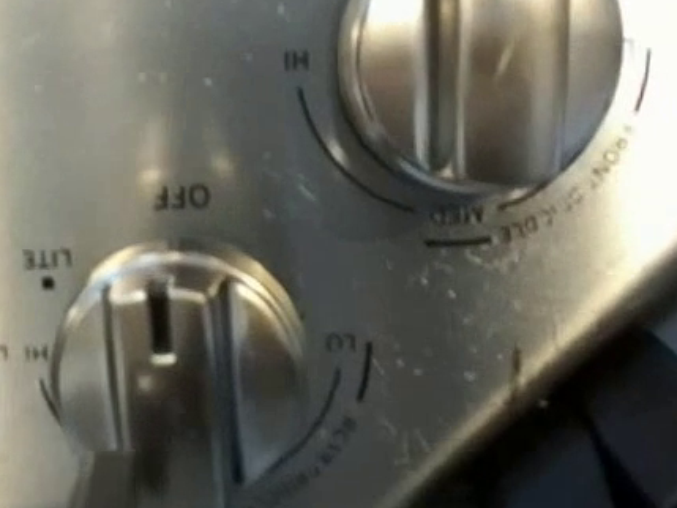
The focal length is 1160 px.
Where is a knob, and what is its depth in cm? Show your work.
Pixel: (482, 37)
Edge pixels: (340, 51), (622, 51)
Size in pixels = 622 − 340 = 282 px
Actual size ≈ 4.2 cm
Depth = focal length × actual size ÷ size in pixels = 1160 × 4.2 ÷ 282 = 17.3 cm
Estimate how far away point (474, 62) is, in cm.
16.1
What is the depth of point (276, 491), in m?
0.220
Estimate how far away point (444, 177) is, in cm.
17.5
